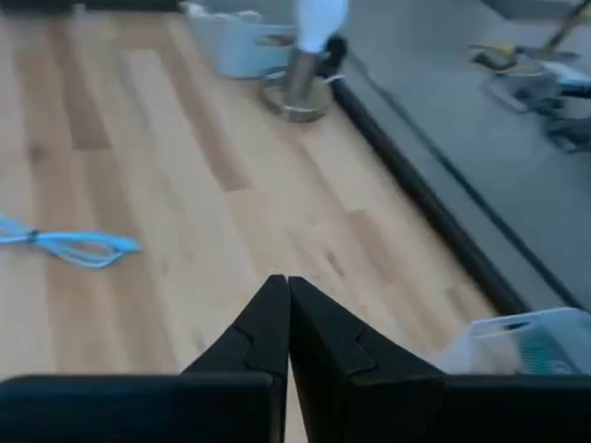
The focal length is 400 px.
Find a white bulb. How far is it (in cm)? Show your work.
Position in the image: (315, 25)
Edge pixels: (299, 26), (339, 26)
Span in the image = 339 - 299 = 40 px
True span: about 4.5 cm
Depth = focal length * true span / span in the image = 400 * 4.5 / 40 = 45.0 cm
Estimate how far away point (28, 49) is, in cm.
49.6
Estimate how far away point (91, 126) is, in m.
0.44
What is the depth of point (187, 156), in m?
0.44
